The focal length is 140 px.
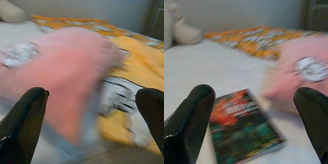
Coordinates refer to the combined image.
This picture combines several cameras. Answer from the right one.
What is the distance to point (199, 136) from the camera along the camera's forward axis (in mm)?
77

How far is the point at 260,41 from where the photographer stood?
3.234 ft

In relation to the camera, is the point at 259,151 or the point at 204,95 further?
the point at 259,151

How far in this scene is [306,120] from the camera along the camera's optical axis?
3.56 inches

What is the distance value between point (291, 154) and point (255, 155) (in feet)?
0.24

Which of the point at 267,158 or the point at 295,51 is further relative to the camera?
the point at 295,51

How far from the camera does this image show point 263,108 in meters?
0.37

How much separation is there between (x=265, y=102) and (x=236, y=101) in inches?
3.17

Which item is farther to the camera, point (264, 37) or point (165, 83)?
point (264, 37)

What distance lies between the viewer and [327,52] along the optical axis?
0.36m

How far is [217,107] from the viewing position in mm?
367

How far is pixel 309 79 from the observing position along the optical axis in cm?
29.6

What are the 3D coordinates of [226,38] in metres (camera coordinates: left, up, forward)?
(0.153, 0.355, 1.135)

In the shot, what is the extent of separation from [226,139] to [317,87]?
212 millimetres

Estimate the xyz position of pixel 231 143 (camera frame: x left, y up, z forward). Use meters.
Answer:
(0.028, -0.121, 0.273)

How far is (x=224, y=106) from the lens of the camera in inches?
14.45

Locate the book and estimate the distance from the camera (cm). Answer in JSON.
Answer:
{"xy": [244, 124], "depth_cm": 31.0}

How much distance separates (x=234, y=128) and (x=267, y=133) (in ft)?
0.24
